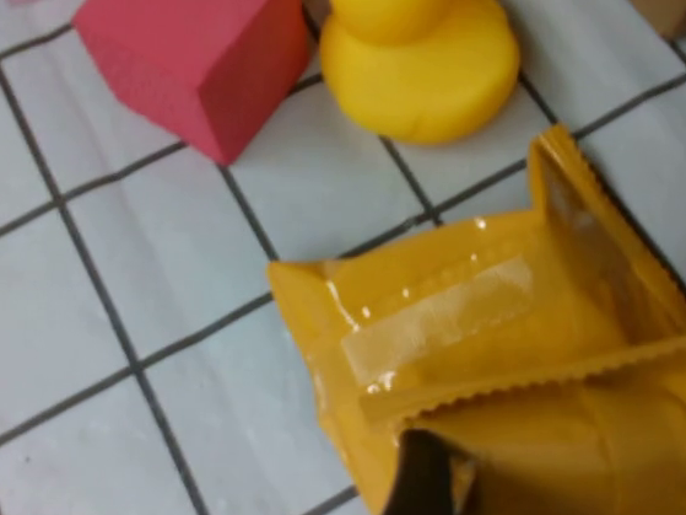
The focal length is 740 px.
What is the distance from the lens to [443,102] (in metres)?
0.186

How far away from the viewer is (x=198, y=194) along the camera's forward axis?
0.193m

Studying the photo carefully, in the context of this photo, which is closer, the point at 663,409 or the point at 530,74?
the point at 663,409

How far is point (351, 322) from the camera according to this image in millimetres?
156

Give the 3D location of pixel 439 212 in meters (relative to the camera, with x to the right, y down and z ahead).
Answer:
(0.025, -0.011, 0.190)

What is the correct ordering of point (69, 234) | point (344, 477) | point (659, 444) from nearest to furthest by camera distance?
point (659, 444), point (344, 477), point (69, 234)

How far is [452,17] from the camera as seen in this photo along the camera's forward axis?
185mm

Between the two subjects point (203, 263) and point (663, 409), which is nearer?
point (663, 409)

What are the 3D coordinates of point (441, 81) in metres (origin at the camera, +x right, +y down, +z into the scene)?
(0.024, -0.043, 0.185)

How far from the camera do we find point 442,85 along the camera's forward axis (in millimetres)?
185

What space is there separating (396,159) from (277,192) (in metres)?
0.032

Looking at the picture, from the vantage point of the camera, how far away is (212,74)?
0.167 meters

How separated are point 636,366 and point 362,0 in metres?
0.102

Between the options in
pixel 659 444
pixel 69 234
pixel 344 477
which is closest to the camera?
pixel 659 444

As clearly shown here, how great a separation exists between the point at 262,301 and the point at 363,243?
2.9cm

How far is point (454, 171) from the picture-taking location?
19.4 cm

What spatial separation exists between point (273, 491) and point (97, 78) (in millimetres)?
122

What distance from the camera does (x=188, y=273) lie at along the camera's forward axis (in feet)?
0.607

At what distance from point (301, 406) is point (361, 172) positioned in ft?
0.205

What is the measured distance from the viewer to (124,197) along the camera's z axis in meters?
0.193

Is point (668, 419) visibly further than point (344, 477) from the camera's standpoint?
No

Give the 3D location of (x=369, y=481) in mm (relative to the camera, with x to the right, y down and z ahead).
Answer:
(5, 45, 149)

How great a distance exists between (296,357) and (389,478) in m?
0.042
